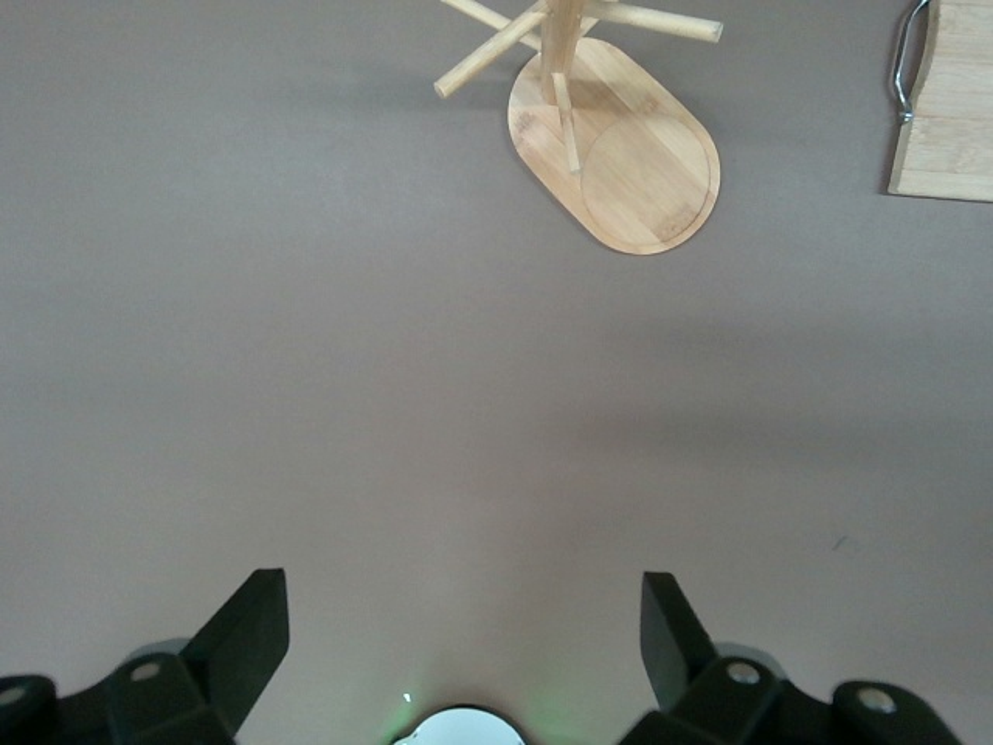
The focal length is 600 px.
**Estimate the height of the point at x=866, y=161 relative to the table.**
Relative to the table, the height of the point at x=866, y=161 is 0.0 in.

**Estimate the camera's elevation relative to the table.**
The camera is 23.8 in above the table.

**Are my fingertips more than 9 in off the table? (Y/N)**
Y.

